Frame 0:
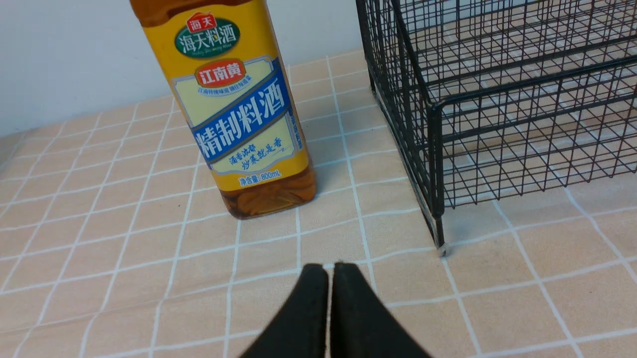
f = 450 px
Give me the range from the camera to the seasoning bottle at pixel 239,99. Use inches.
It's about 12.4 in away.
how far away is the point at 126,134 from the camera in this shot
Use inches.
The depth is 21.2 in.
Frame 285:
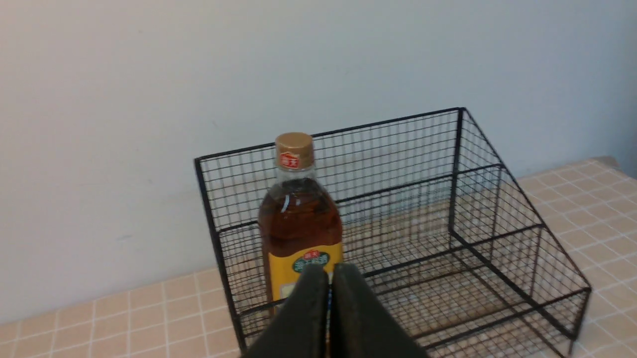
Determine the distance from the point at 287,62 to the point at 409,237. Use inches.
~13.4 in
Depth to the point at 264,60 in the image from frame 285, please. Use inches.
About 22.7 in from the camera.
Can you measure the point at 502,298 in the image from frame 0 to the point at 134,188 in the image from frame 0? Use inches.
It's about 13.9 in.
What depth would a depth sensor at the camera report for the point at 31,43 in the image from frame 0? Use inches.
It's roughly 20.3 in from the lens.
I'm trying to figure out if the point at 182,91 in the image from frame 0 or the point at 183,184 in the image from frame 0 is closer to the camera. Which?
The point at 182,91 in the image from frame 0.
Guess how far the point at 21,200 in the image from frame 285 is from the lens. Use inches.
It's roughly 21.9 in from the lens.
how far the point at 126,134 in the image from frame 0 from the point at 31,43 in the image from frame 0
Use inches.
I get 5.6 in.
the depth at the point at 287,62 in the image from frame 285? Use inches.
Looks like 23.1 in.
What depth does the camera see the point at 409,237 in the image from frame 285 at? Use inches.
Maybe 28.7 in.
